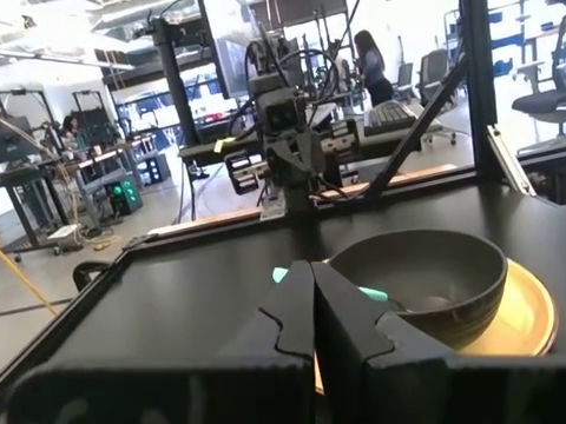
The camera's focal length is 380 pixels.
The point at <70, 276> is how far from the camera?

3.19 m

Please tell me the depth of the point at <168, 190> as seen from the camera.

5.11 m

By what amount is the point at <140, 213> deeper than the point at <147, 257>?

3.51 m

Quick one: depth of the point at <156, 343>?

0.46 m

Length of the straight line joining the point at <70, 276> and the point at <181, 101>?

2.64 m

